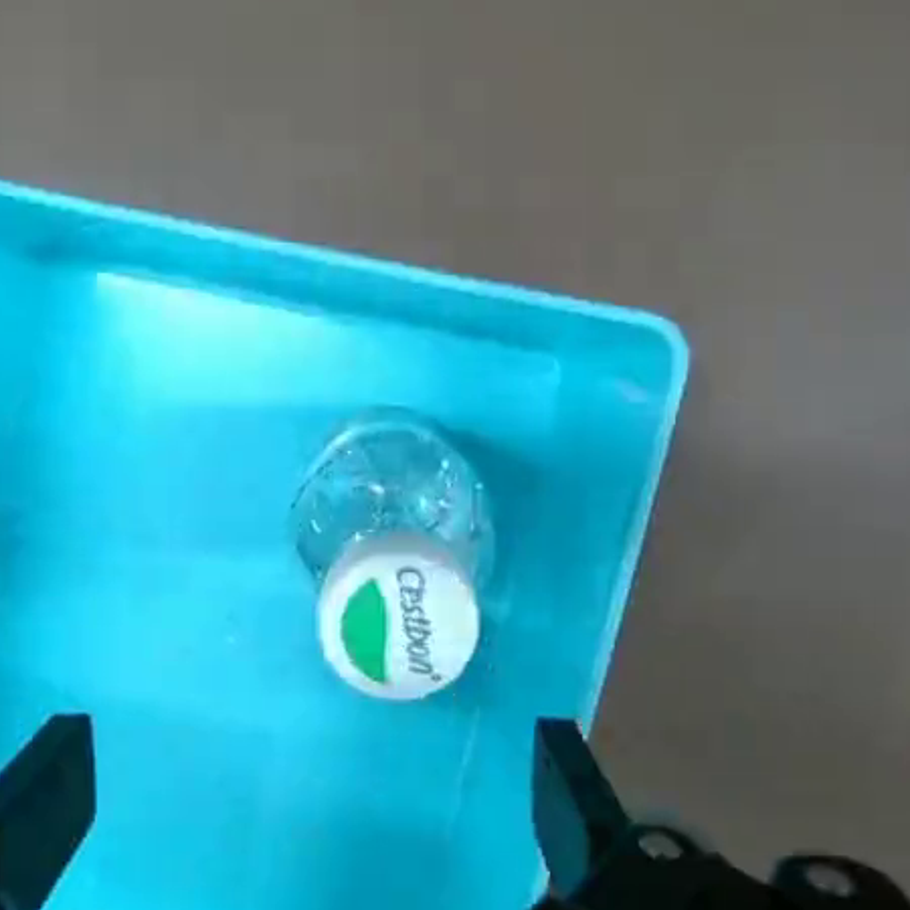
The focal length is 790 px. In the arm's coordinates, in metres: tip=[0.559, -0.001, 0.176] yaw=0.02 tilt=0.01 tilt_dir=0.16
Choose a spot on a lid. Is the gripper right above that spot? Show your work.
Lid: pixel (399, 603)
Where the gripper would land: (343, 545)
Gap right in the picture ≈ 0.016 m
Gap up in the picture ≈ 0.028 m (measured parallel to the ground, though from here the point appears below the landing spot)
Picture right, in the arm's axes = (cos(yaw), sin(yaw)) = (cos(0.02), sin(0.02)) = (1.000, 0.020)
Picture up, in the arm's axes = (-sin(yaw), cos(yaw)) = (-0.020, 1.000)
Move = gap right × picture right + gap up × picture up = 0.016 × (1.000, 0.020) + 0.028 × (-0.020, 1.000) = (0.015, 0.028) m
New position = tip + move = (0.559, -0.001) + (0.015, 0.028) = (0.574, 0.027) m
Distance to move = √(0.015² + 0.028²) = 0.032 m
Lined up (within 0.02 m)? 0.032 ≥ 0.02, so no
